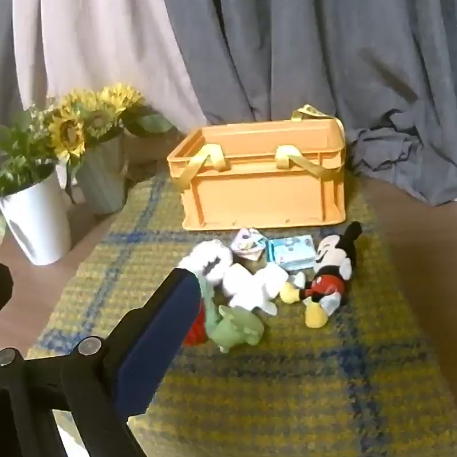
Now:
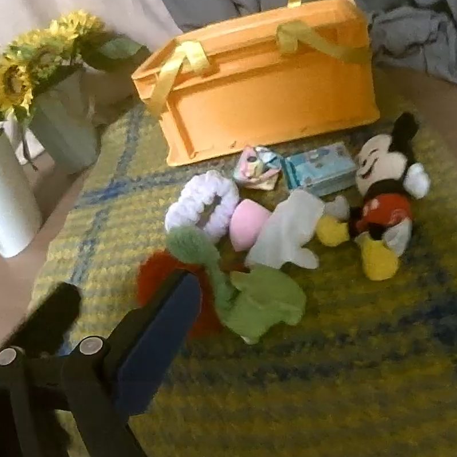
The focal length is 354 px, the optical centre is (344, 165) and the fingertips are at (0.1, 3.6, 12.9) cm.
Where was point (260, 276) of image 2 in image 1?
[238, 311]
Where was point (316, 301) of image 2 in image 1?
[270, 334]
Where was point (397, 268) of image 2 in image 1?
[325, 322]
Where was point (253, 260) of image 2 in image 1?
[235, 303]
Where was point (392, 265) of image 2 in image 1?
[322, 319]
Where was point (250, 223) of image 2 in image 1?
[237, 280]
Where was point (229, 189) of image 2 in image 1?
[226, 254]
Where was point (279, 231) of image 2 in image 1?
[255, 288]
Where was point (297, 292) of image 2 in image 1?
[260, 325]
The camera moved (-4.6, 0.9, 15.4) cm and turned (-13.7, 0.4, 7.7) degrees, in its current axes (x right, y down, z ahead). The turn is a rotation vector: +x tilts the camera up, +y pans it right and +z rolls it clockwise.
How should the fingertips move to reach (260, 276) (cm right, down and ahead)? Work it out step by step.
In image 1: (238, 311)
Lens distortion: too large to triangulate
Estimated depth ≈ 25.2 cm
Right of the camera ≈ -6.3 cm
Down from the camera ≈ 8.3 cm
Offset = (right, down, depth) - fingertips = (-6.3, 8.3, 25.2) - (0.1, 3.6, 12.9) = (-6.4, 4.7, 12.3) cm
Between the fingers? no
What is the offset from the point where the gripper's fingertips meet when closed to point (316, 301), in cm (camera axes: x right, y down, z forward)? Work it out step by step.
In image 1: (270, 334)
Lens distortion: too large to triangulate
Estimated depth ≈ 25.9 cm
Right of the camera ≈ -2.2 cm
Down from the camera ≈ 10.5 cm
Offset = (right, down, depth) - fingertips = (-2.2, 10.5, 25.9) - (0.1, 3.6, 12.9) = (-2.3, 6.9, 13.0) cm
Between the fingers? no
